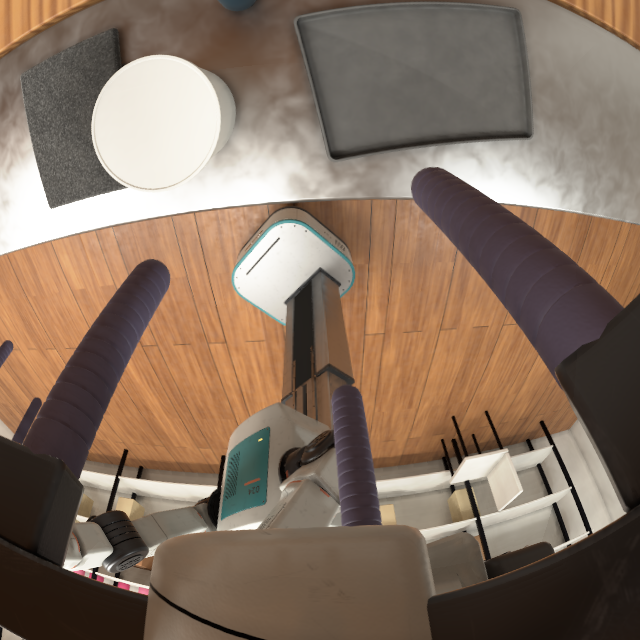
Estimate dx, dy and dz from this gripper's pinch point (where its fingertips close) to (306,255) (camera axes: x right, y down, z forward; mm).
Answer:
(-56, -279, 1318)

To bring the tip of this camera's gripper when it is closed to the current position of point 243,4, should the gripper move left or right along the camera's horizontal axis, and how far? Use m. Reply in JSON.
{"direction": "left", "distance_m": 0.126}

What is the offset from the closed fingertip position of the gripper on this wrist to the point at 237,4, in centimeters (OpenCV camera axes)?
(-13.4, -51.9, 21.7)

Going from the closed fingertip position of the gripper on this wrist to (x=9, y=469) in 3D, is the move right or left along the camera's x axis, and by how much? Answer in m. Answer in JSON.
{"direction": "left", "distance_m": 0.063}

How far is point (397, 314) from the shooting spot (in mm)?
2023

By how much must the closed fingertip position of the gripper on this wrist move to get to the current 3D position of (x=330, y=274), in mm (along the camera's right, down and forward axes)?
(54, -201, 1385)

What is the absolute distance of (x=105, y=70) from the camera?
1.348 feet

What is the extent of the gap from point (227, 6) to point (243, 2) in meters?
0.032

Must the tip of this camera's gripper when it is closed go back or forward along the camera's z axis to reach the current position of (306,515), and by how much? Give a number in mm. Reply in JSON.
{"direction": "forward", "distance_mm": 270}

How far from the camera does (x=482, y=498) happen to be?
2911mm

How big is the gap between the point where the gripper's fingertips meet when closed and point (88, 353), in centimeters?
9.0

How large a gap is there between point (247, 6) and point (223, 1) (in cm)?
6.7

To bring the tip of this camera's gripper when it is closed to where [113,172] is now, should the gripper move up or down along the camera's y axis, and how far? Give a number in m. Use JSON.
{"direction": "up", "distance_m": 0.229}

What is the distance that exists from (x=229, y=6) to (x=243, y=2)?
0.027 metres

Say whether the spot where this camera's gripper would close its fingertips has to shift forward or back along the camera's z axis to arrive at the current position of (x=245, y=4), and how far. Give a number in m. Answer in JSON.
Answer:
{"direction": "forward", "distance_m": 0.229}

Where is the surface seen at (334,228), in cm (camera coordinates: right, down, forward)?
(7.5, -47.3, 165.2)

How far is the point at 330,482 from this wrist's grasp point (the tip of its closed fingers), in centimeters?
42.5

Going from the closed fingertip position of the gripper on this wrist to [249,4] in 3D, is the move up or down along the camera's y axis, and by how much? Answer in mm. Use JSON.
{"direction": "up", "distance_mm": 545}

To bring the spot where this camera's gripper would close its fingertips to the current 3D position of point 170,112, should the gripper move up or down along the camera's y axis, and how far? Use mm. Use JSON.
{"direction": "up", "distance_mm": 293}

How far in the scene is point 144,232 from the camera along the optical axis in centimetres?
158.5
